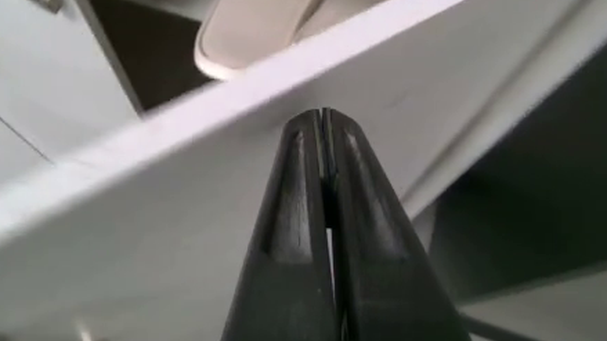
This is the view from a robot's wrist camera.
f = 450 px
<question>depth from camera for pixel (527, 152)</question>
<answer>roughly 62.8 cm</answer>
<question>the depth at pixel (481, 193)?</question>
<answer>roughly 75.8 cm</answer>
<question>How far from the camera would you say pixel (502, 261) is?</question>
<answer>roughly 62.2 cm</answer>
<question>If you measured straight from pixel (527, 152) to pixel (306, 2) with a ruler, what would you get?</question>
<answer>roughly 43.0 cm</answer>
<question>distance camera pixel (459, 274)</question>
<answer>roughly 76.7 cm</answer>
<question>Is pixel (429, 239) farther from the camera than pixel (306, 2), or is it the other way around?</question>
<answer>pixel (429, 239)</answer>
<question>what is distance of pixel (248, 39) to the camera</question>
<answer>roughly 33.9 cm</answer>
